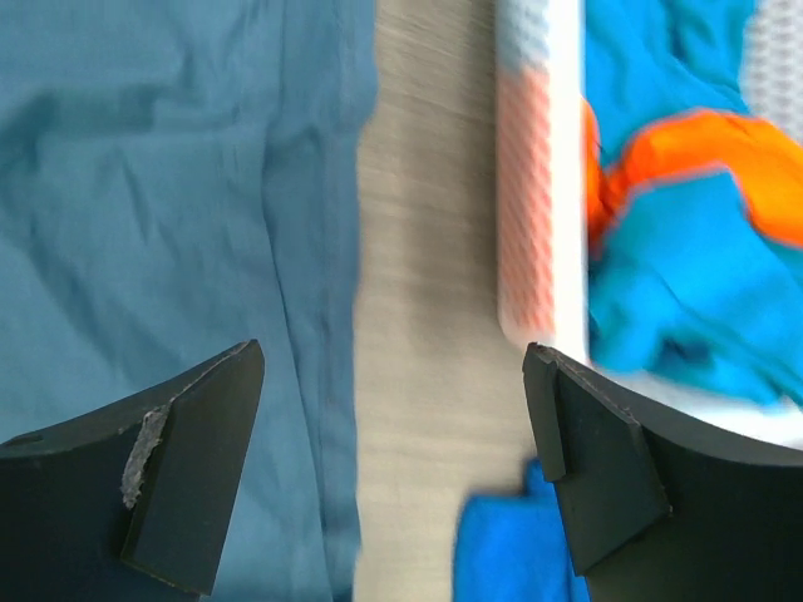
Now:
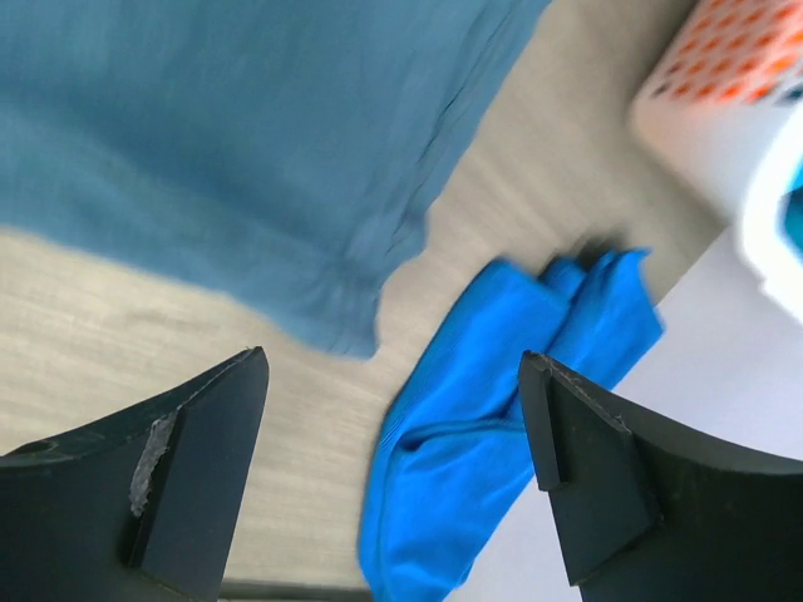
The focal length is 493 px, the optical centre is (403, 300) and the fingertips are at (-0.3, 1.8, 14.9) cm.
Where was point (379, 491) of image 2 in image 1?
out of view
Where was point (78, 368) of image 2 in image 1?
out of view
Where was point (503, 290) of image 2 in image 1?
[489, 521]
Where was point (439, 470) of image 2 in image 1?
out of view
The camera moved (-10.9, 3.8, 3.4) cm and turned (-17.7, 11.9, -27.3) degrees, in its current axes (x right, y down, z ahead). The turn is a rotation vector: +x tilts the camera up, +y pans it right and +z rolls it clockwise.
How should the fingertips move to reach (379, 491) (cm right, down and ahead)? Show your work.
In image 1: out of view, so can't triangulate
Depth ≈ 31.0 cm
Right of the camera = (x - centre x) * depth / focal length = (379 - 403) * 31.0 / 493 = -1.5 cm
Down from the camera = (y - centre y) * depth / focal length = (491 - 300) * 31.0 / 493 = 12.0 cm
Offset = (right, down, depth) - fingertips = (-1.5, 12.0, 31.0) - (-0.3, 1.8, 14.9) = (-1.2, 10.2, 16.1) cm
Would closing now pinch that exact spot? no
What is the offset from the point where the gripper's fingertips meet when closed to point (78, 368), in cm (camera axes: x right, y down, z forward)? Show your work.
In image 1: out of view, so can't triangulate
Depth ≈ 20.4 cm
Right of the camera ≈ -13.6 cm
Down from the camera ≈ 2.8 cm
Offset = (right, down, depth) - fingertips = (-13.6, 2.8, 20.4) - (-0.3, 1.8, 14.9) = (-13.3, 1.0, 5.5) cm
Would closing now pinch that exact spot? no
